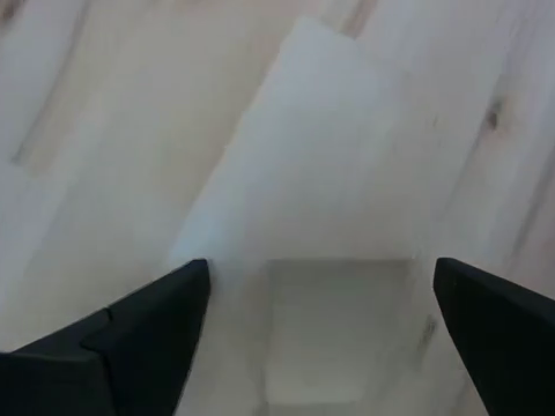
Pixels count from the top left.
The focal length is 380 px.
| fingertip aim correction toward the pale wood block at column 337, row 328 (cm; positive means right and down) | 0.5, 1.4 |
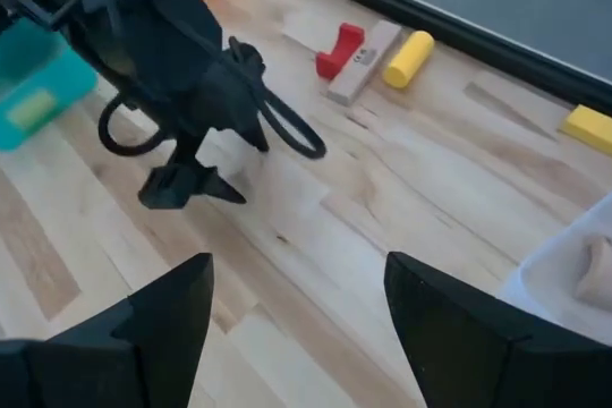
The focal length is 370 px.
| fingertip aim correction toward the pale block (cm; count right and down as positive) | 25.3, 9.8 |
